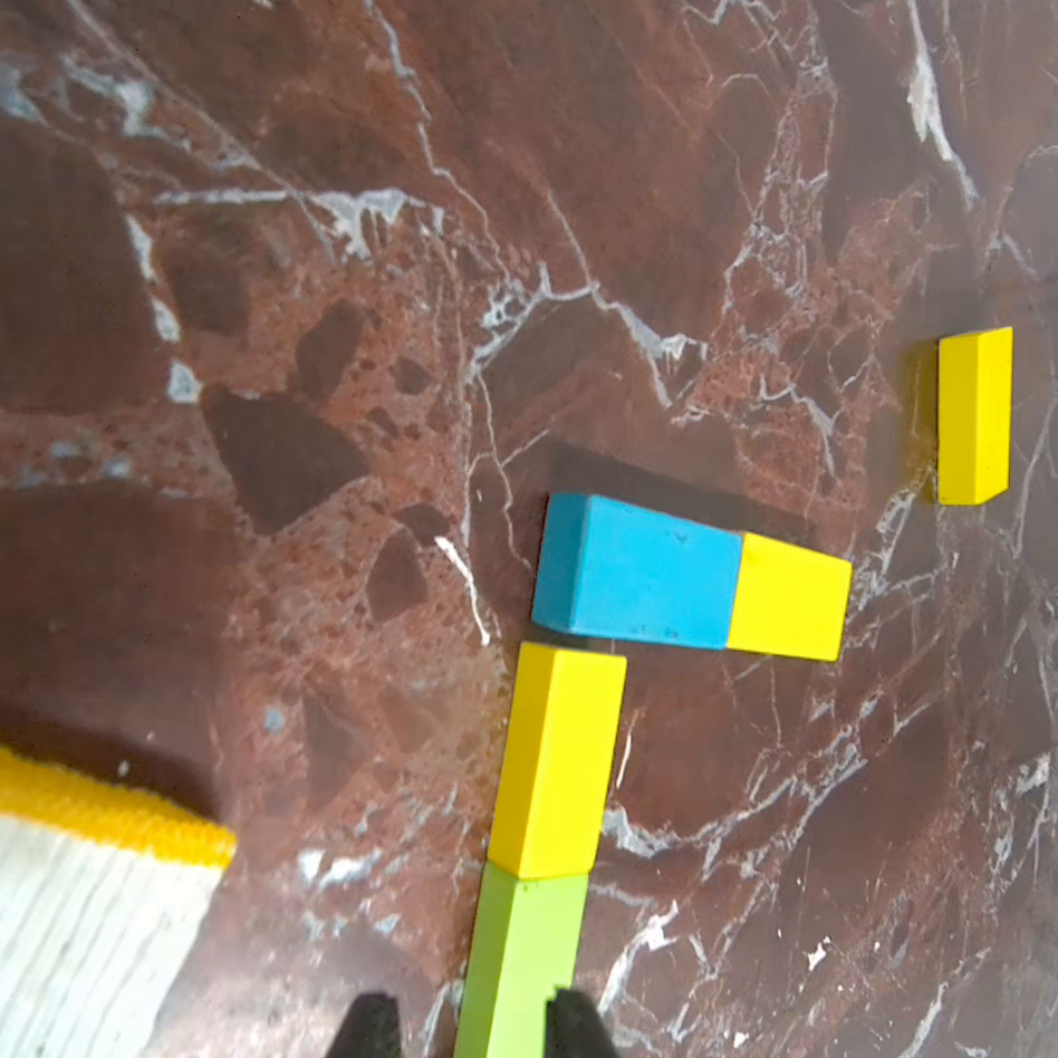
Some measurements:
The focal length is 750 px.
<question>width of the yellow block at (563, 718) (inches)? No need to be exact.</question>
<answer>1</answer>
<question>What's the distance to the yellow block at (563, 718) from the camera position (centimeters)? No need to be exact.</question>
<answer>17</answer>
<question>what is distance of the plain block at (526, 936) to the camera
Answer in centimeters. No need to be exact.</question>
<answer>17</answer>
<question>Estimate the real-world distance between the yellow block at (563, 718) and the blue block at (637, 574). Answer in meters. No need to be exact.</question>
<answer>0.04</answer>
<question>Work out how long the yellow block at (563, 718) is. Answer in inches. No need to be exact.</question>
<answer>2</answer>
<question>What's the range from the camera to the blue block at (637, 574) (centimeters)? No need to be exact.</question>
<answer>18</answer>
